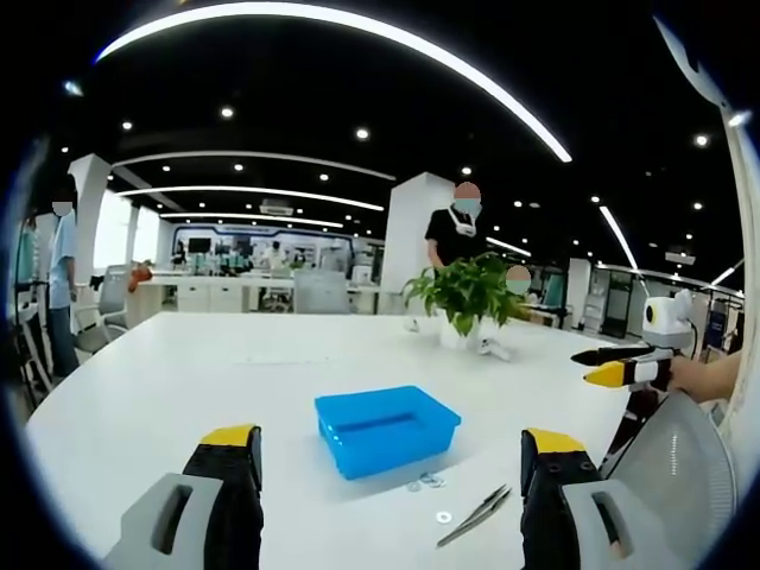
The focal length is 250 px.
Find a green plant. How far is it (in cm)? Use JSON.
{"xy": [470, 290], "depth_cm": 69.8}
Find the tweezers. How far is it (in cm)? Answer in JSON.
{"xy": [492, 504], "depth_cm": 20.1}
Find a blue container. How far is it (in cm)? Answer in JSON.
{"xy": [378, 430], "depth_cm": 33.9}
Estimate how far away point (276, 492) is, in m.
0.19
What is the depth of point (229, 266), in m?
4.20
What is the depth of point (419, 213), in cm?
302.3
